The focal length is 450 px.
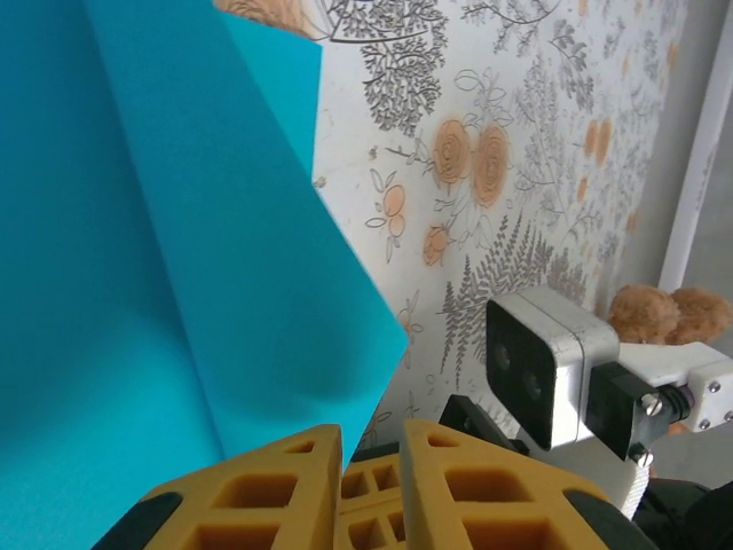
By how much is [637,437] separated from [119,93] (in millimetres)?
150

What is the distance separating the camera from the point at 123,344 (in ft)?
0.33

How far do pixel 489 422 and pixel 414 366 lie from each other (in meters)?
0.04

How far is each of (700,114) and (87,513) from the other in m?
0.75

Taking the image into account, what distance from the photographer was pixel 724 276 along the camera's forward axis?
1.890 ft

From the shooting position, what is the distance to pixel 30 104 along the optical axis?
78 mm

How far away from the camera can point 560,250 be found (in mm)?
349

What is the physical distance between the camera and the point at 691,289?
0.51 meters

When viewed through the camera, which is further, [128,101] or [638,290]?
[638,290]

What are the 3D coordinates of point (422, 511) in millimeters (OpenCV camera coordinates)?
(8, 32, 61)

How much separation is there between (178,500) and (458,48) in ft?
0.59

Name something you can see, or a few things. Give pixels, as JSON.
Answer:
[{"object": "paper", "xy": [172, 229]}]

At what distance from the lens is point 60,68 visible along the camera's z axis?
0.08 metres

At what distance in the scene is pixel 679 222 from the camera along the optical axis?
60.8cm

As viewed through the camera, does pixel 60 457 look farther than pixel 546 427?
No

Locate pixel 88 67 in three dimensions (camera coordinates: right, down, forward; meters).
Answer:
(-0.051, -0.039, 0.083)

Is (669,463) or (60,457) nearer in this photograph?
(60,457)

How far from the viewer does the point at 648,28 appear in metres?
0.41
